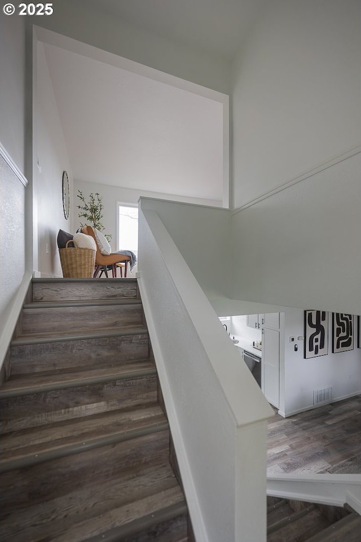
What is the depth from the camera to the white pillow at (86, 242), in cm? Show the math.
Opposite edges: (72, 239), (96, 244)
Physical size parallel to the image plane ≈ 26.0 cm
Size in the image = √((96 - 72)² + (244 - 239)²) = 25 px
Focal length ≈ 250 px
Depth = focal length · physical size / size in the image = 250 · 26.0 / 25 = 260.0 cm
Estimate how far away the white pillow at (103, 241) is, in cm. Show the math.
Opposite edges: (96, 228), (105, 255)
Physical size parallel to the image plane ≈ 40.2 cm
Size in the image = √((105 - 96)² + (255 - 228)²) = 28 px
Depth = focal length · physical size / size in the image = 250 · 40.2 / 28 = 358.9 cm
